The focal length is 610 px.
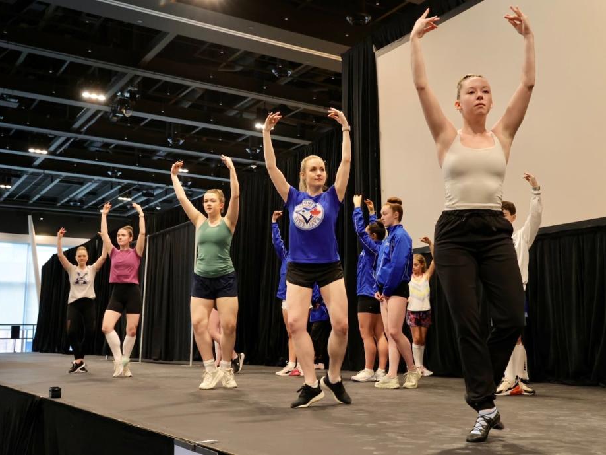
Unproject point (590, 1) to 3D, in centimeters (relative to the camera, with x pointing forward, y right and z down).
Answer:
(476, 226, -177)

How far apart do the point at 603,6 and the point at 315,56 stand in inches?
196

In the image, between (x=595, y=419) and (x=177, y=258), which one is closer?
(x=595, y=419)

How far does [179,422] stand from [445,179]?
1.63m

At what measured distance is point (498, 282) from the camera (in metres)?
2.39

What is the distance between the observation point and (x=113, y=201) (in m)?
19.4

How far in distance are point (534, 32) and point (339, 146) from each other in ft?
11.3

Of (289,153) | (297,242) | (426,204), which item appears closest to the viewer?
(297,242)

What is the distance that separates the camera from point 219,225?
15.6 ft

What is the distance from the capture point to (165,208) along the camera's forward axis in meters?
20.3

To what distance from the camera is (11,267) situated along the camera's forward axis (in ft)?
68.1

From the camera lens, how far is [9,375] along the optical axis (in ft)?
19.6

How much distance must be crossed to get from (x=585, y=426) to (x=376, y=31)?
544 cm

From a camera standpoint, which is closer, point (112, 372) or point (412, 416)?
point (412, 416)

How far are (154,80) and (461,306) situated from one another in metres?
9.88

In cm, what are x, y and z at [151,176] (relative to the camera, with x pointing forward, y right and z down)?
(1612, -402, -135)

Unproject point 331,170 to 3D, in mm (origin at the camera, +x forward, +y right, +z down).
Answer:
(8391, 393, -785)

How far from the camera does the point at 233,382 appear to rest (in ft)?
15.9

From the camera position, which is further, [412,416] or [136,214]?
[136,214]

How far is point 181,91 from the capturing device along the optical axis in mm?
11465

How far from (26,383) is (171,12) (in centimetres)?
502

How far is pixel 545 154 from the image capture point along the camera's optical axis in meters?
5.04

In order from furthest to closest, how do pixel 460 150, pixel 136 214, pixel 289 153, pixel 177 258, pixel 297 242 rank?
pixel 136 214, pixel 289 153, pixel 177 258, pixel 297 242, pixel 460 150
